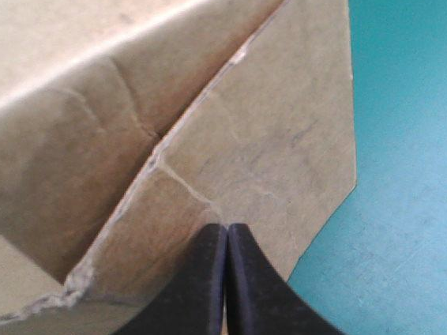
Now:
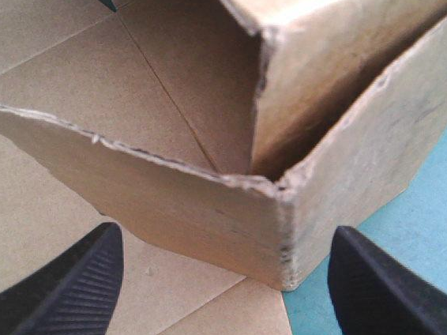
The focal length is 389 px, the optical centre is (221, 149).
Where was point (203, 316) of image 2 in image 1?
out of view
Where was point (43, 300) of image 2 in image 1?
on the gripper
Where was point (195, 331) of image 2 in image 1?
out of view
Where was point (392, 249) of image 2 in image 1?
[350, 274]
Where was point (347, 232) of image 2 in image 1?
on the gripper
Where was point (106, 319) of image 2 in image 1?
on the gripper
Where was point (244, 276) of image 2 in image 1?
hidden
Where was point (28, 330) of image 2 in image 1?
on the gripper
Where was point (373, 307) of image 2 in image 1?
on the gripper
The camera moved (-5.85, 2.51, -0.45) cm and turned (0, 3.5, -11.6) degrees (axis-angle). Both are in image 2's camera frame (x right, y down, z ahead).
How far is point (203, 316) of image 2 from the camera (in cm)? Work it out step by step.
Match in image 1: out of view, so can't triangulate
Depth by eye ≈ 24.1 cm
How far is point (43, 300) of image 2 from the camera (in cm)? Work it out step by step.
Match in image 1: it moves with the camera, so can't triangulate
Depth by eye ≈ 7.7 cm
